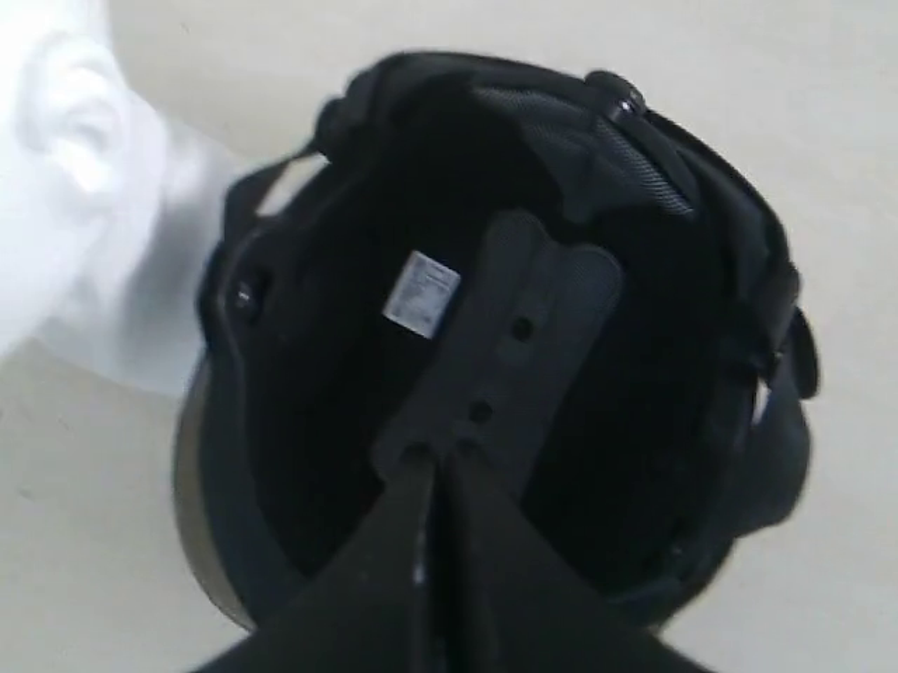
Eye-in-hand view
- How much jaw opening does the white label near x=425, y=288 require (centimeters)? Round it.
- 3 centimeters
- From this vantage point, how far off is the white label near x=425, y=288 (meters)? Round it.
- 0.38 meters
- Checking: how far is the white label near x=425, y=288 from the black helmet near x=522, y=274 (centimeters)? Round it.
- 5 centimeters
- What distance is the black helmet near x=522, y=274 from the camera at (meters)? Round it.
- 0.38 meters
